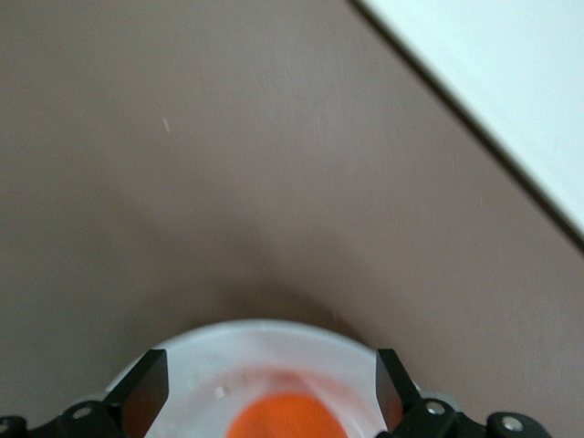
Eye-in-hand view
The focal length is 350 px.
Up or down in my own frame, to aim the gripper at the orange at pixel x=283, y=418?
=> Down.
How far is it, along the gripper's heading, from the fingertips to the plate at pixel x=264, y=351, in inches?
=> About 1.7 inches.
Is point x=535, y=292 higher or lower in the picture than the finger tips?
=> Higher.
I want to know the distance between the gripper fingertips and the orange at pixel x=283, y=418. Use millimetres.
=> About 83 millimetres.
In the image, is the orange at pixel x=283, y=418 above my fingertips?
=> No.
